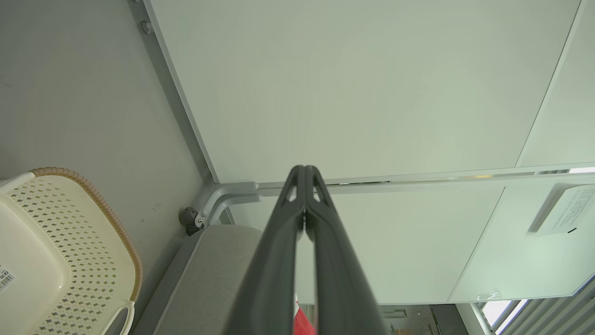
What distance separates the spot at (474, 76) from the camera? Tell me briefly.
Close to 64.6 cm.
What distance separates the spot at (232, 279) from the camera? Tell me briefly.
Close to 58.7 cm.
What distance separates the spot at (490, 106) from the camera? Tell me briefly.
Close to 69.5 cm.
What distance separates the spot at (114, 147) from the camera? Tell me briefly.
Close to 56.1 cm.
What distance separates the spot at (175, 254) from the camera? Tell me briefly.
Close to 75.3 cm.
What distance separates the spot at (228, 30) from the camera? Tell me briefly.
Close to 62.4 cm.
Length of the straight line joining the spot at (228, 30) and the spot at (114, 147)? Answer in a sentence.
They're about 43.0 cm apart.
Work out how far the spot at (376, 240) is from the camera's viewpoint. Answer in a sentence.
It's roughly 109.0 cm from the lens.
